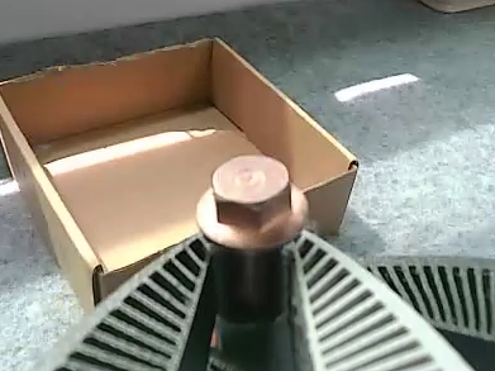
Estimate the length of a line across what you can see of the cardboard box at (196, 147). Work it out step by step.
True size: about 16.0 cm
Opposite edges: (27, 201), (305, 113)
Apparent size = sqrt((305 - 27)^2 + (201 - 113)^2) = 292 px
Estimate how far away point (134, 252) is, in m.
0.306
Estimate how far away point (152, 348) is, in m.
0.090
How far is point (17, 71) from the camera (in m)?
0.423
